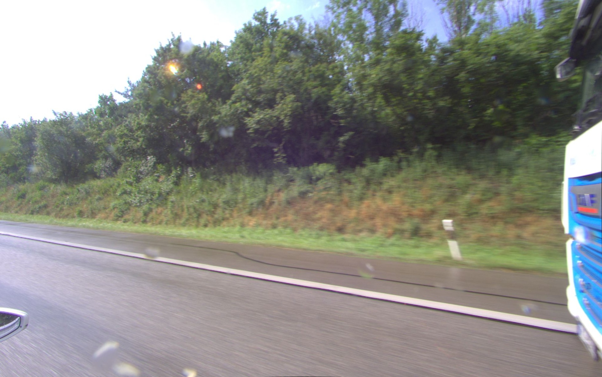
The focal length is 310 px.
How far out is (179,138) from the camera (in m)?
27.6

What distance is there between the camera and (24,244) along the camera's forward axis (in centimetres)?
987

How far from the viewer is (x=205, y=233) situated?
12545 millimetres

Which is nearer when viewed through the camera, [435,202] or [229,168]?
[435,202]

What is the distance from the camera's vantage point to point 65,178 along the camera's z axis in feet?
108

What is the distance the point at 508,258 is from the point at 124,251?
33.1 ft

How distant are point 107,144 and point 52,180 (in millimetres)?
10701

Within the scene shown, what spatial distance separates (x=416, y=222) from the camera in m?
10.5

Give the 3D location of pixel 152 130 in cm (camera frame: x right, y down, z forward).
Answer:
(-1159, -476, 2395)

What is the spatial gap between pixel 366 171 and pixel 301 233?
4.71 meters

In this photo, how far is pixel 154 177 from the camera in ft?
76.0

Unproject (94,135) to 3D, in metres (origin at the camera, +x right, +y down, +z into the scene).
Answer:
(-22.06, -5.96, 32.78)

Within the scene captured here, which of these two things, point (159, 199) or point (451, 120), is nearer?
point (451, 120)

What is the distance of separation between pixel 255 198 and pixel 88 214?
14.8 meters

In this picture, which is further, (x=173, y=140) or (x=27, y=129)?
(x=27, y=129)

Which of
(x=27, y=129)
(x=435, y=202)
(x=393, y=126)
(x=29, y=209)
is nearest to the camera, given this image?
(x=435, y=202)

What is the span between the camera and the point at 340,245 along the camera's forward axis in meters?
9.74

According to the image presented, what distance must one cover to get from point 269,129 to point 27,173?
44.7m

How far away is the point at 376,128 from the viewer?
1617 cm

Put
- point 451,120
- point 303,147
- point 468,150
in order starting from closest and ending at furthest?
point 468,150, point 451,120, point 303,147

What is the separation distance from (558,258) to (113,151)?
3366cm

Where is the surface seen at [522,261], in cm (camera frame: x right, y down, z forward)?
(511, 149, 711)

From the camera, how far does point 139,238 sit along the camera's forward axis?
11.0 metres
